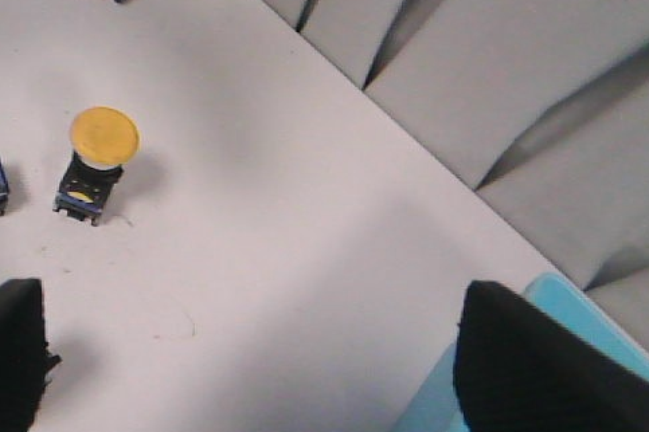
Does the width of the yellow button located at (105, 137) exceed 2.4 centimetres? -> yes
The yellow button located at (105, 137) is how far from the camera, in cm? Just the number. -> 36.1
